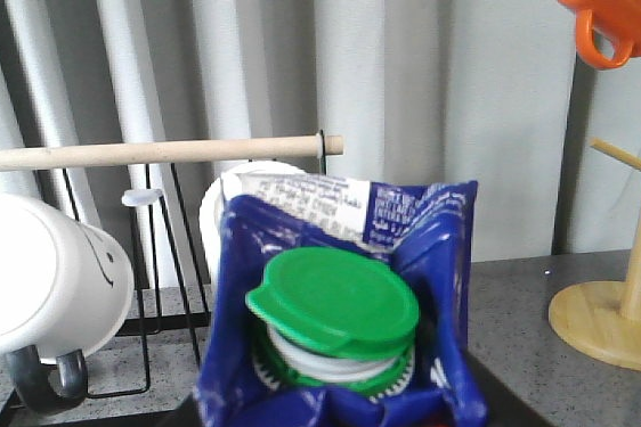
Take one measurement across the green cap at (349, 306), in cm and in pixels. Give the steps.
Real size ≈ 2.9 cm
Endpoints: (262, 282), (416, 325)
Apparent size = sqrt((416 - 262)^2 + (325 - 282)^2) = 160 px
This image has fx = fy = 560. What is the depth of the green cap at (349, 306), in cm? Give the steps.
Depth = focal length * real size / apparent size = 560 * 2.9 / 160 = 10.2 cm
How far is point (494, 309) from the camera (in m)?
0.52
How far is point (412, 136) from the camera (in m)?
0.55
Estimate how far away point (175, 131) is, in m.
0.51
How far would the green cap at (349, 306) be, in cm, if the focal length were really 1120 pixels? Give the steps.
Depth = focal length * real size / apparent size = 1120 * 2.9 / 160 = 20.3 cm
